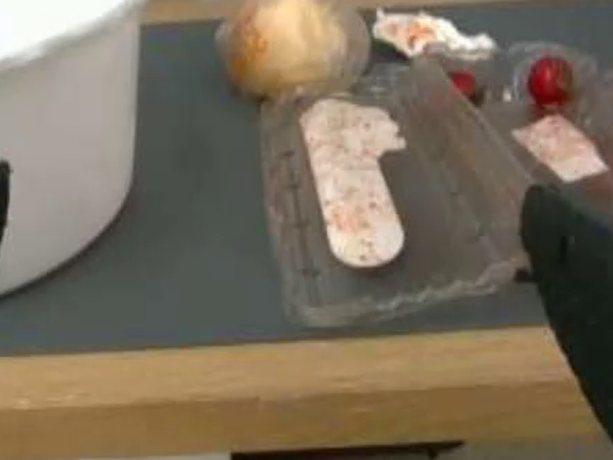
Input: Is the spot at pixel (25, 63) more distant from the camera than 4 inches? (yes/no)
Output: yes
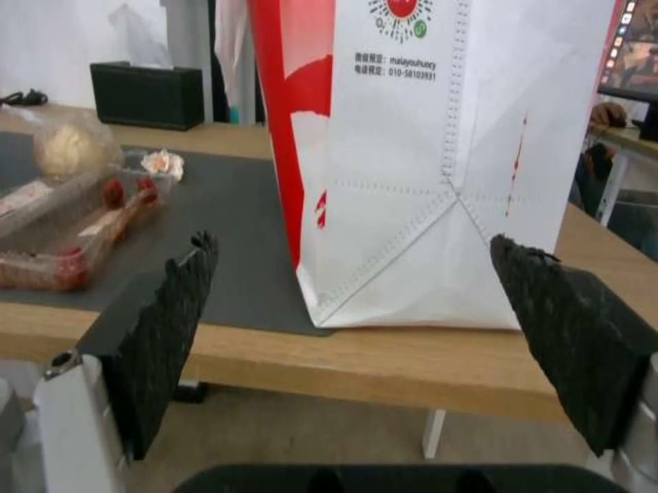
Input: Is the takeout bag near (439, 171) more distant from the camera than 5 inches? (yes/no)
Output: yes
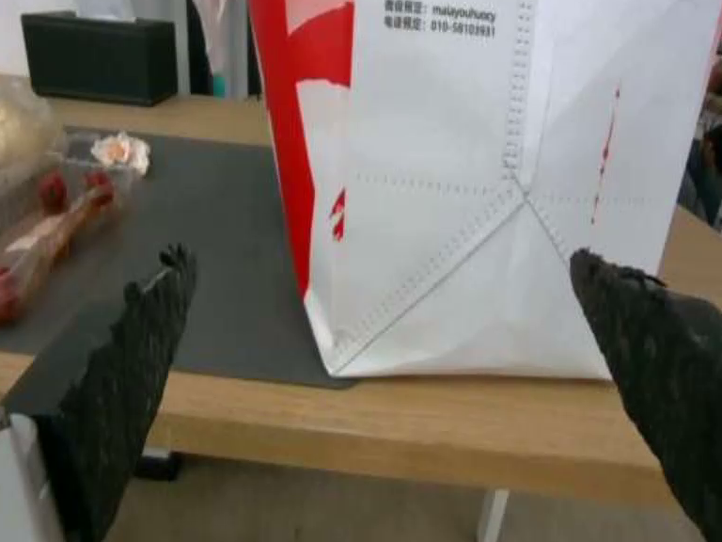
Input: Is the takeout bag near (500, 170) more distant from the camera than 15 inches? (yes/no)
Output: no
